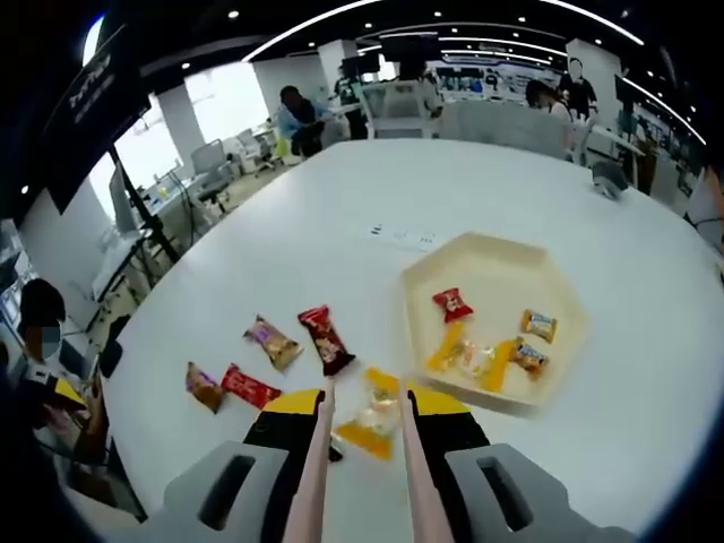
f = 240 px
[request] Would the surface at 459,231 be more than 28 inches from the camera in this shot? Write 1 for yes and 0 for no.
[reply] 0
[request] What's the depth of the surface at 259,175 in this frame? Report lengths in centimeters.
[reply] 367.0 centimeters
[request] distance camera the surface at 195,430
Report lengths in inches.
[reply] 7.4 inches
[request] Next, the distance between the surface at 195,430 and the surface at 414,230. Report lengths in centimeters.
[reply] 41.8 centimeters
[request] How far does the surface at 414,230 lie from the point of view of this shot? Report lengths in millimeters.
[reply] 362 millimeters
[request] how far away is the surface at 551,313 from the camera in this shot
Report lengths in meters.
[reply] 0.207 meters
